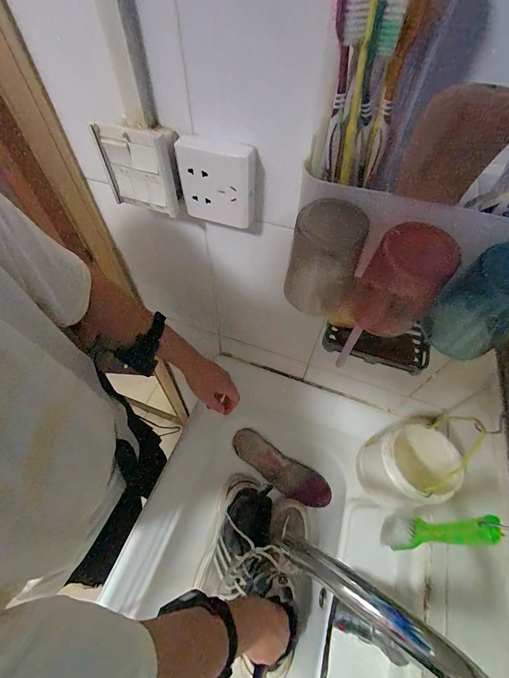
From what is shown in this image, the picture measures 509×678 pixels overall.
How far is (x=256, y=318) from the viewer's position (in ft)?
1.839

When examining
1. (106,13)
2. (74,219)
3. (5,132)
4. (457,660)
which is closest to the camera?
(457,660)

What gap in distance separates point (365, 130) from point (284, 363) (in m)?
0.463

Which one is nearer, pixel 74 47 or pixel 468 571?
pixel 74 47

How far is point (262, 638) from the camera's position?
1.472 ft

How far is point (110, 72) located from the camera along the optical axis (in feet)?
0.958

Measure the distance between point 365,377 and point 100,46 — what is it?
23.15 inches

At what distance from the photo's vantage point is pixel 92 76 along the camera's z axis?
0.305 meters

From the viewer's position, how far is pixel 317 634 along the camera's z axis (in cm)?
51.6

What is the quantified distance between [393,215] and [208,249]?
28.5cm

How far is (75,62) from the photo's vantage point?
0.302m

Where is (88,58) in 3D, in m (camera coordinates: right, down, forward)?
(-0.163, -0.274, 0.293)

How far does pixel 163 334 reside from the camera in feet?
1.698

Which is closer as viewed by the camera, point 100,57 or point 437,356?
point 100,57

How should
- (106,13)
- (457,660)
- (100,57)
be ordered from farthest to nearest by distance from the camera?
(100,57) → (106,13) → (457,660)

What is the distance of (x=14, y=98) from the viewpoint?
13.88 inches

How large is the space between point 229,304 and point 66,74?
13.86 inches

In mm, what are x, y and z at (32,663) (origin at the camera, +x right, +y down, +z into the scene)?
(-139, 204, 188)

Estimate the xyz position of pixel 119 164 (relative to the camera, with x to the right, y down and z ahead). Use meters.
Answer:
(-0.153, -0.198, 0.340)

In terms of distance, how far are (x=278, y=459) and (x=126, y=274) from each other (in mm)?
490

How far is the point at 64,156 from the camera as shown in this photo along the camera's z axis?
39.8 cm

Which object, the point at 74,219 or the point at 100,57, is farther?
the point at 74,219

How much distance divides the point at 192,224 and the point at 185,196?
64 millimetres
